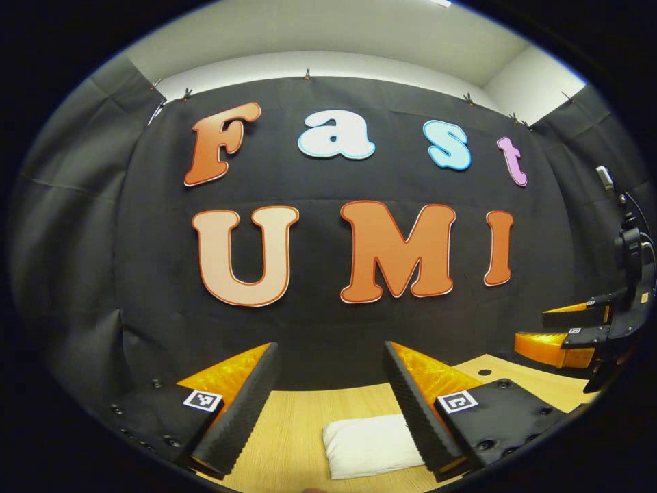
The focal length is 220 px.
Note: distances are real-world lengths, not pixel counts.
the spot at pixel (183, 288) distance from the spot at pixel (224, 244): 7 inches
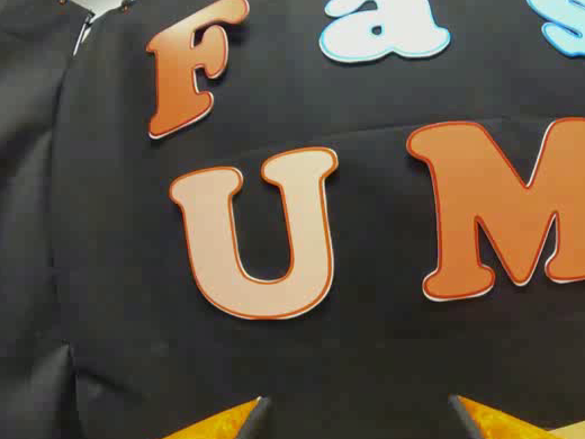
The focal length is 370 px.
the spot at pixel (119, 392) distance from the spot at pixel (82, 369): 4 inches
